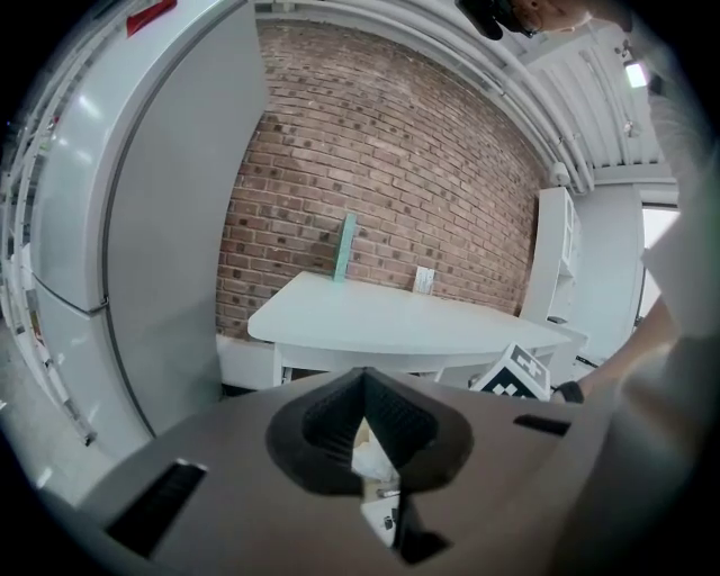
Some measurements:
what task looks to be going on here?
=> Someone handling a black-and-white marker near the gripper, maybe for calibration
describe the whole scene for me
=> A fisheye view looks over a dark gripper toward a white table against a brick wall, with a green upright object and a small white card on the table. A big grey fridge-like unit stands on the left and a white cabinet is on the right. Part of a person is visible along the right side, under a white ceiling with exposed pipes.
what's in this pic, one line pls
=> A wide-angle gripper view of a room with a brick wall, a white table, a large grey fridge-like unit and part of a person at the right.
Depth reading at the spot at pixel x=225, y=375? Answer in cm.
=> 68.8 cm
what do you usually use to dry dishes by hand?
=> A dish towel
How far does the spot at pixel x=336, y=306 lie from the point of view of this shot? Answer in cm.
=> 31.2 cm
